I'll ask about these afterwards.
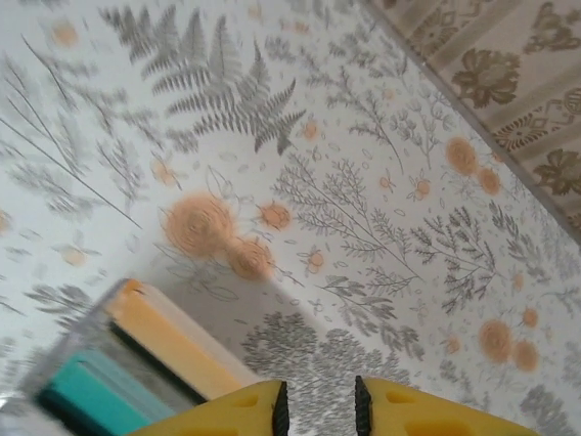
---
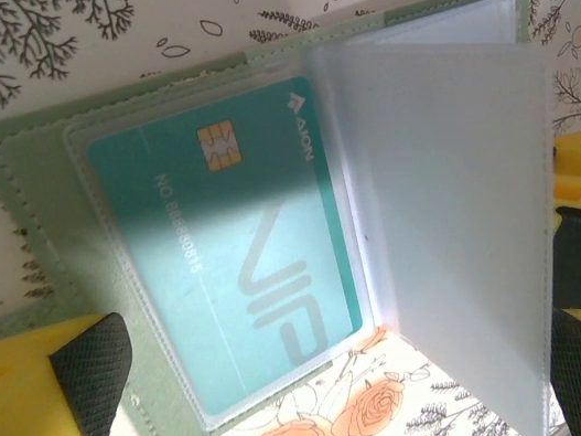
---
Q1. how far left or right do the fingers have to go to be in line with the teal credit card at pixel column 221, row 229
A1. Left 3.0 cm.

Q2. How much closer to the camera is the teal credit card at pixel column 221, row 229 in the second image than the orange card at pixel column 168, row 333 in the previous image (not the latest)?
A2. 6.9 cm.

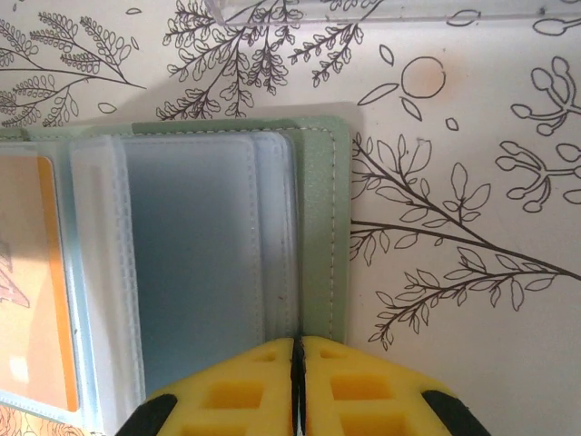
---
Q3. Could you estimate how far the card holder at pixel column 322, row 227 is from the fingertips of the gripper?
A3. About 3.4 cm.

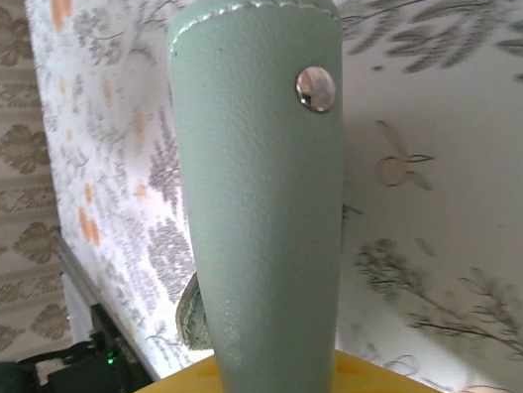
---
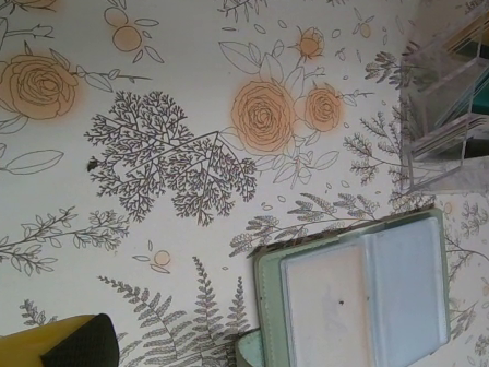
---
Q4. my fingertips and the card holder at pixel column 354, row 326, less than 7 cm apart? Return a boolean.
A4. False

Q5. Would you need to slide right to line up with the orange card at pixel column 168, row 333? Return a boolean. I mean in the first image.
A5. False

